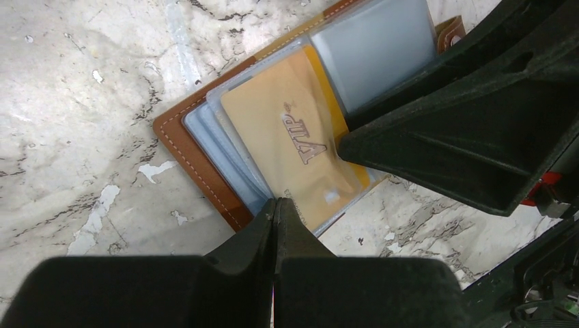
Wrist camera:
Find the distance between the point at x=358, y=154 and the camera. roughly 14.8 centimetres
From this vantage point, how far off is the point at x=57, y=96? roughly 11.6 centimetres
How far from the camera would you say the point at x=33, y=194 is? roughly 11.7 centimetres
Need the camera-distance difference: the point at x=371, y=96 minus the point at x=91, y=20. roughly 4.5 centimetres
